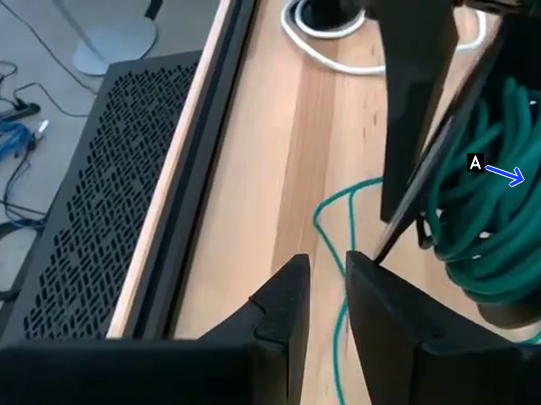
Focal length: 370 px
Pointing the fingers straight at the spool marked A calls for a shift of 0.036 metres right and 0.035 metres up.
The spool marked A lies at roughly 0.076 metres from the camera.
